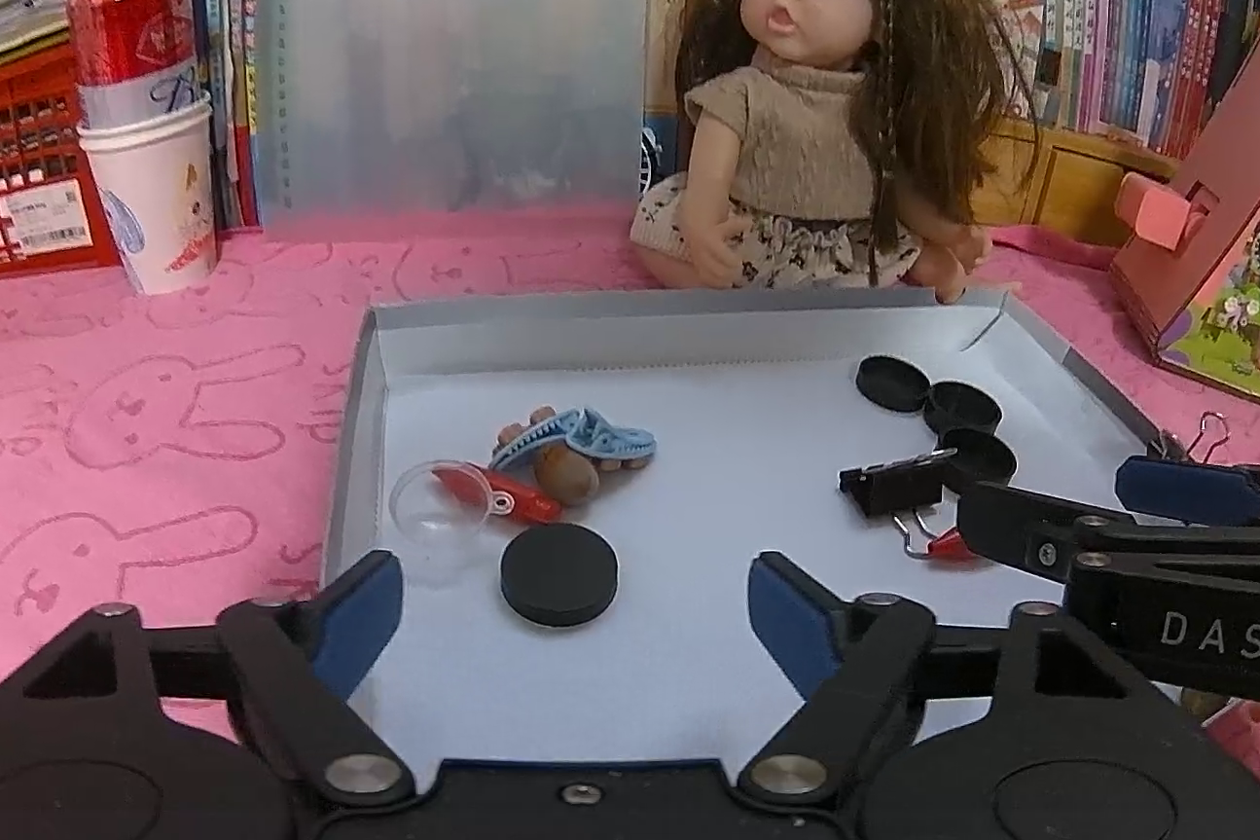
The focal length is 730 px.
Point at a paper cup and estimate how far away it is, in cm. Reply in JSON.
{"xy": [148, 166], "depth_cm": 30.4}
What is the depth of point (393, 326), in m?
0.27
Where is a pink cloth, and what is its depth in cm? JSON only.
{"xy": [24, 453], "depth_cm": 23.4}
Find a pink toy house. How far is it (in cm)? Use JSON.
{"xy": [1197, 268], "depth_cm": 30.5}
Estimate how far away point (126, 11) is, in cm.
25.4
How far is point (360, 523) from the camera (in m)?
0.20
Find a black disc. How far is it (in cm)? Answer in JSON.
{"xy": [559, 571], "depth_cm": 19.9}
